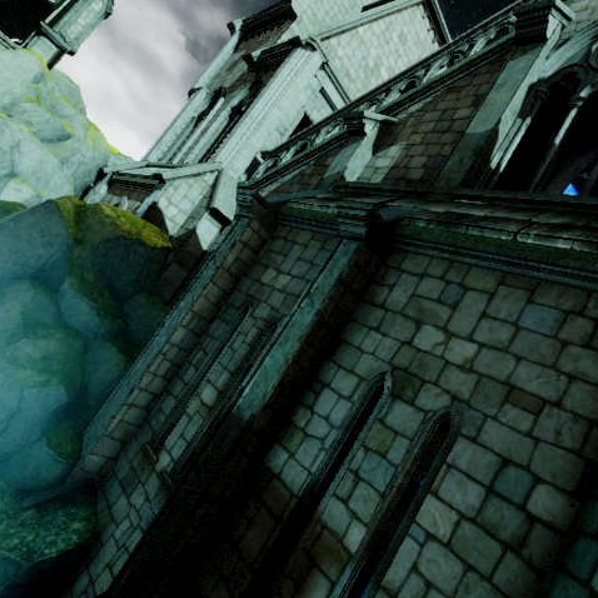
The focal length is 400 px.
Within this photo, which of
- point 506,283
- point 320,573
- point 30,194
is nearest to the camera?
point 320,573

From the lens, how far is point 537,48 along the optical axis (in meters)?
7.22

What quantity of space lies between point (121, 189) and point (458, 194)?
13.5 m

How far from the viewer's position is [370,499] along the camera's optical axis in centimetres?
433

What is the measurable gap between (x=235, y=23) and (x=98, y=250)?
16331mm

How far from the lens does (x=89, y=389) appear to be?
8.04m

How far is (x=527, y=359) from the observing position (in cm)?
405

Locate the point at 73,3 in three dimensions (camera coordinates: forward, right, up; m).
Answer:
(17.78, -9.48, 12.50)

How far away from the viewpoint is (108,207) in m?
9.91

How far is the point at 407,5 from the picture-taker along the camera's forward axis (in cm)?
1535

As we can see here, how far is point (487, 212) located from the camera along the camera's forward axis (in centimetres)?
563

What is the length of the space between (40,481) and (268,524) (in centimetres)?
448

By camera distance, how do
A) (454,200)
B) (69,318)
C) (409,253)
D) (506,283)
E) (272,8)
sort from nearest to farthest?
(506,283), (409,253), (454,200), (69,318), (272,8)

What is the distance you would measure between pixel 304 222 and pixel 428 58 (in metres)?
5.89

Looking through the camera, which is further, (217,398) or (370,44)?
(370,44)

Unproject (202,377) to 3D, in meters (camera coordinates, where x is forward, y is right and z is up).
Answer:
(7.48, -1.75, -1.43)

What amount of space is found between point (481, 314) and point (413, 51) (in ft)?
52.4

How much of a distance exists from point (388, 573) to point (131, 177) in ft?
49.8

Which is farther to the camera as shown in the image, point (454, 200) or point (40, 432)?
point (40, 432)

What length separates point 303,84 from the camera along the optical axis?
13368 millimetres

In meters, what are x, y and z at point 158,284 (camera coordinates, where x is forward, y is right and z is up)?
(11.52, -3.90, 0.40)

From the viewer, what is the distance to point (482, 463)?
12.5 feet
